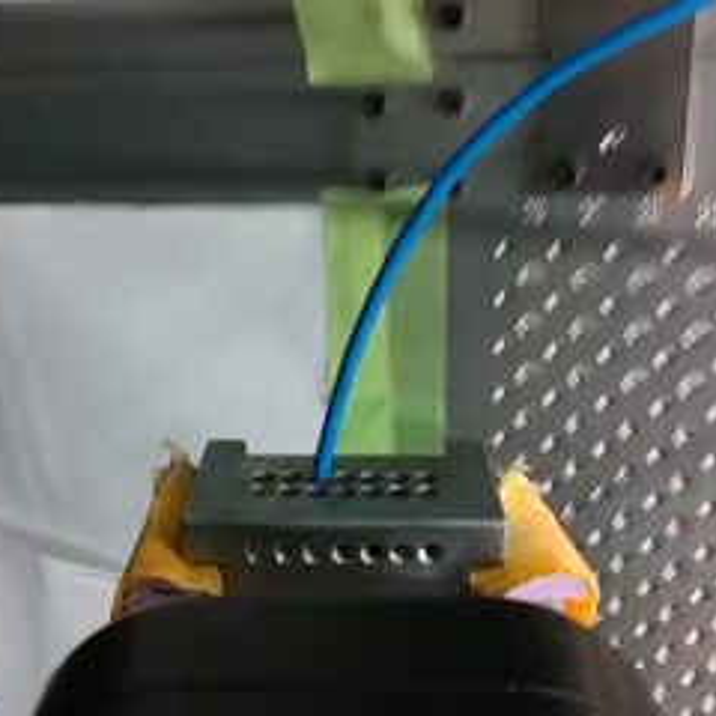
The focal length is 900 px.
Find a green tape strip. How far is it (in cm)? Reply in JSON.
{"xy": [365, 46], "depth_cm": 33.7}
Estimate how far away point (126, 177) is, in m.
0.402
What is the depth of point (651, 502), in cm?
35.5
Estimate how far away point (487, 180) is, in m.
0.338
